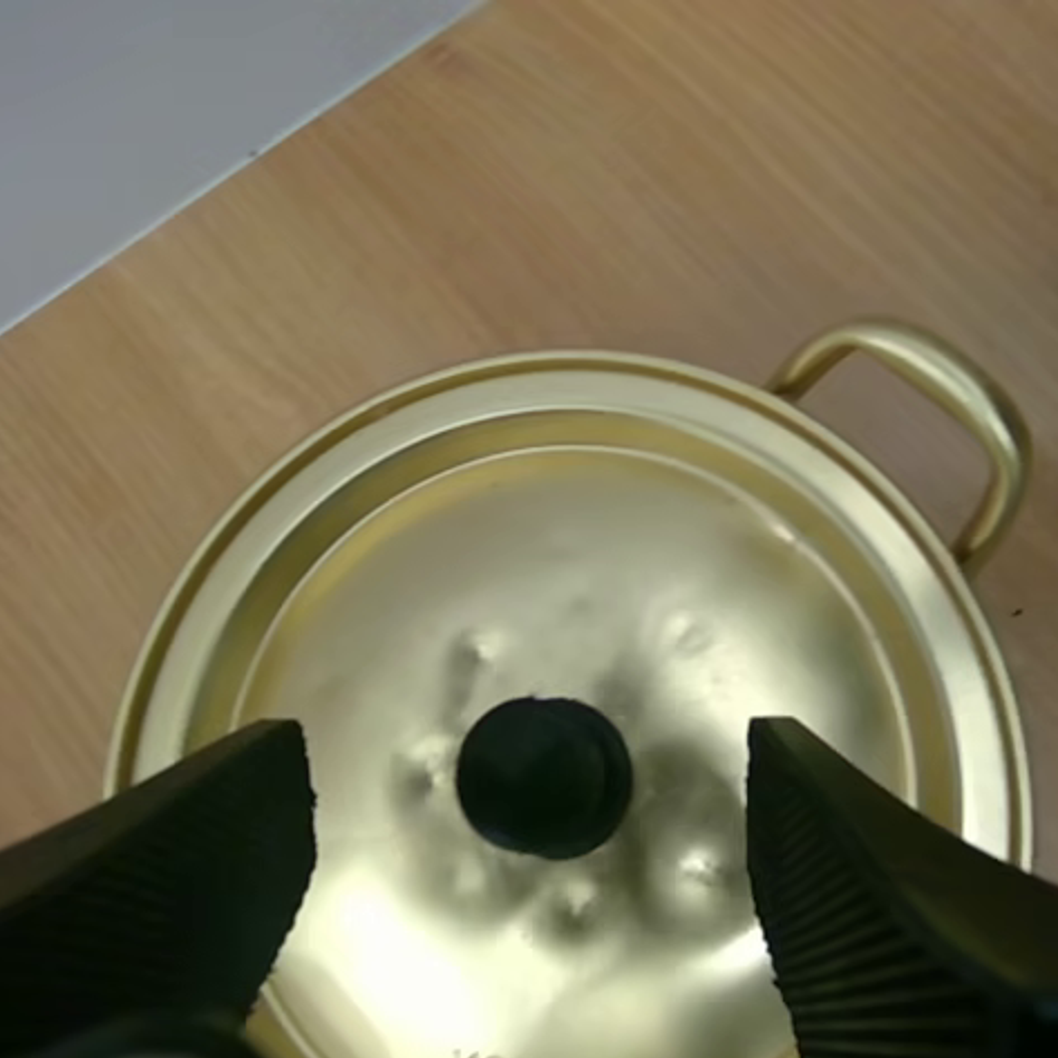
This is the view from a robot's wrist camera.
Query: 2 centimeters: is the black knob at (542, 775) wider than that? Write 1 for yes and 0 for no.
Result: 1
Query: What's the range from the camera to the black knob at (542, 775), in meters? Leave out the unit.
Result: 0.14
